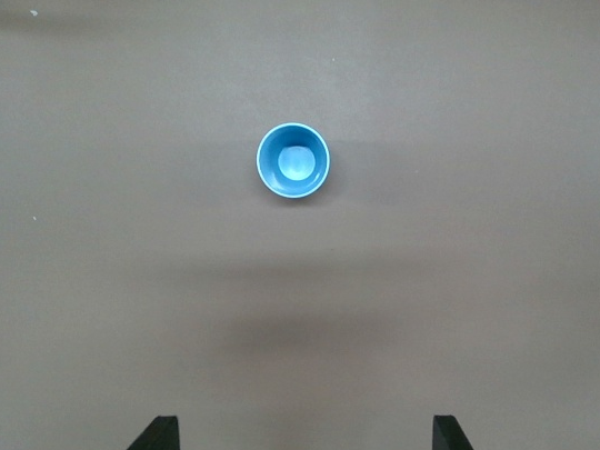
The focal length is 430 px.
> Given the wrist camera frame, should the end effector be moved up or down to point directly at the light-blue cup?
up
> Question for the scene: gripper goes 30cm ahead in its facing direction — is the light-blue cup still beyond it?
yes
> distance left right from fingers to the light-blue cup?
4.2cm left
